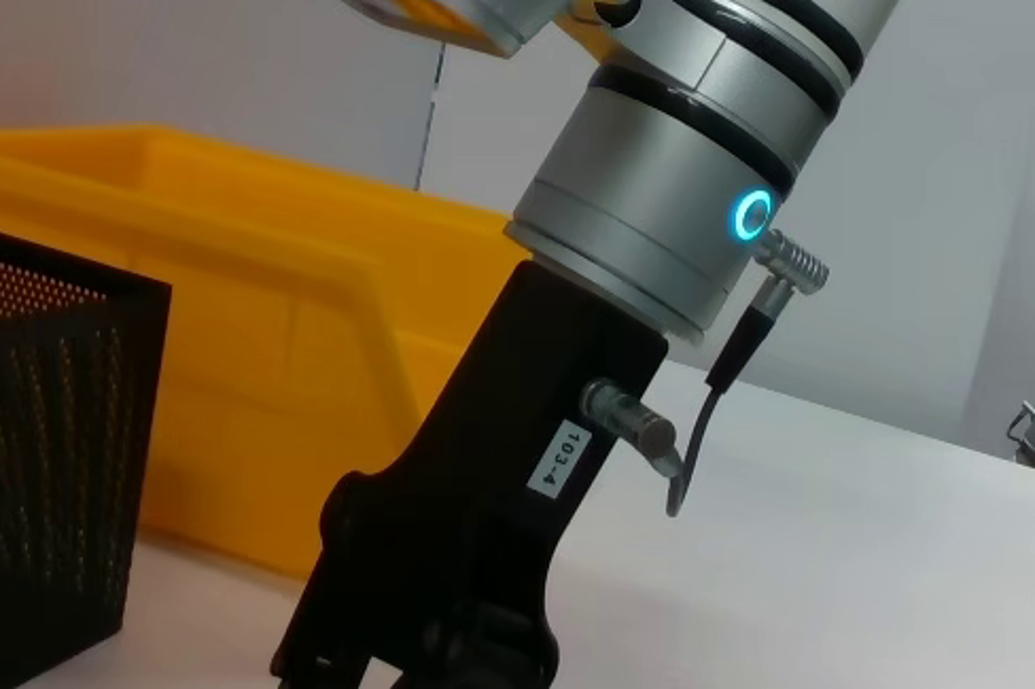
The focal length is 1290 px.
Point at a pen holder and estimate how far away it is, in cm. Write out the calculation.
Location: (51, 497)
Opposite edges: (74, 257), (74, 656)
Size in pixels = 656 − 257 = 399 px
True size ≈ 11.7 cm
Depth = focal length × true size / size in pixels = 1290 × 11.7 / 399 = 37.8 cm
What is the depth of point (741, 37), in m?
0.317
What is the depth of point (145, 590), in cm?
42.8
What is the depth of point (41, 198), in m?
0.448
